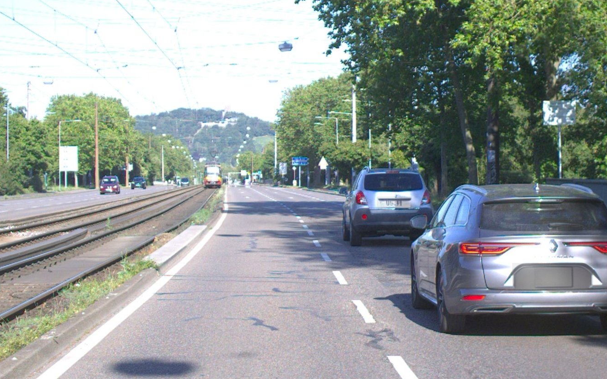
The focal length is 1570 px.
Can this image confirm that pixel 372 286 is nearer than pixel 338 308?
No

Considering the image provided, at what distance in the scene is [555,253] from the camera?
13.6m

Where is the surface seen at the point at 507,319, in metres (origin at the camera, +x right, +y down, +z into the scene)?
(1.77, 1.13, 13.65)

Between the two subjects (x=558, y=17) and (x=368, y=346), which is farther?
(x=558, y=17)

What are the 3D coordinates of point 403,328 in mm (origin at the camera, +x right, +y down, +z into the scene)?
(1005, 1390, 15724)

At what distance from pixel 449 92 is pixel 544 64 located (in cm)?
1947

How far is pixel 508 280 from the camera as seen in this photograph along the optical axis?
44.8ft

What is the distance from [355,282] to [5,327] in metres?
7.09

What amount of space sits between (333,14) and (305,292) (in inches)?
1458

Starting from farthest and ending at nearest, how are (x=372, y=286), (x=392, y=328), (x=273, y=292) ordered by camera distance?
(x=372, y=286)
(x=273, y=292)
(x=392, y=328)

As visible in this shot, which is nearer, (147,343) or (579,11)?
(147,343)

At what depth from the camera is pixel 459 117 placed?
244ft

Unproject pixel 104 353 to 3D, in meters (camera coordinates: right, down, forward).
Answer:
(-1.68, 1.37, 13.24)

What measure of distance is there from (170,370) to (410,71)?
52.3 meters

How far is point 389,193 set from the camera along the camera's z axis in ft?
108

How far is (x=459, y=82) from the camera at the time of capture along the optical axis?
75478 millimetres

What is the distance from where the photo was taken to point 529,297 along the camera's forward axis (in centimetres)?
1354

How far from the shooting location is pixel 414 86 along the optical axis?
242 ft

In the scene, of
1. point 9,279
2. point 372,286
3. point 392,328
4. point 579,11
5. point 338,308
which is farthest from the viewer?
point 579,11

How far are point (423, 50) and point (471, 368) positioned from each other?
165ft

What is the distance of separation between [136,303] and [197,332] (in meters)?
3.23

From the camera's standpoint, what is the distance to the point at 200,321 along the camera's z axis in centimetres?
1635

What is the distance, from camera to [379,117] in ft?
251
